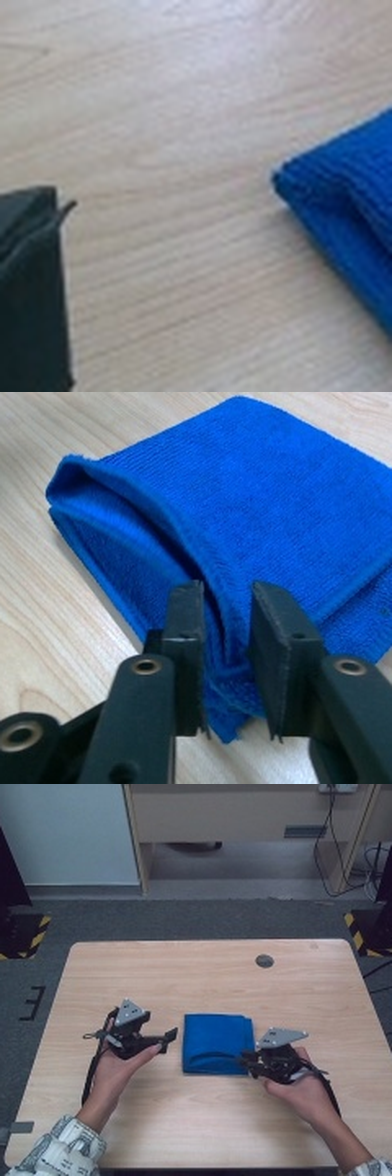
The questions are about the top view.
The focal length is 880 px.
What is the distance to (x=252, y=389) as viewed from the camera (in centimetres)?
18.1

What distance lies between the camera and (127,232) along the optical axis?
207mm

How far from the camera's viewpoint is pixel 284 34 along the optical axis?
0.258m

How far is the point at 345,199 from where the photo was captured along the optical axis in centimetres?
19.0

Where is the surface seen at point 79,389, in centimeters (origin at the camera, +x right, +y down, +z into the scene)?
(-2.3, 3.9, 18.1)

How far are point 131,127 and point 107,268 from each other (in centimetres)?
4.5

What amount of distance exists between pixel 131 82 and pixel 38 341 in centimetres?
15.9

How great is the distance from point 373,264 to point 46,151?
88 mm

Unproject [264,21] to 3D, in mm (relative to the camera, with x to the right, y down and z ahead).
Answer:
(21, -52, 262)

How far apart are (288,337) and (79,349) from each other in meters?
0.044

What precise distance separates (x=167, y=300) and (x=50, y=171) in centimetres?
4.8

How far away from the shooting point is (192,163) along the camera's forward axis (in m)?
0.223

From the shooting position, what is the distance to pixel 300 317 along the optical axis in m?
0.193

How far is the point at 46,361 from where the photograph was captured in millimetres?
92

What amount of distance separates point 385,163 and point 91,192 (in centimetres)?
7.2

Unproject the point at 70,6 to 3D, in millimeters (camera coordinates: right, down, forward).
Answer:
(-36, -56, 263)

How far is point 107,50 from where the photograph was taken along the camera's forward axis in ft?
0.823

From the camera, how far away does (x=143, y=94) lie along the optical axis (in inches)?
9.40
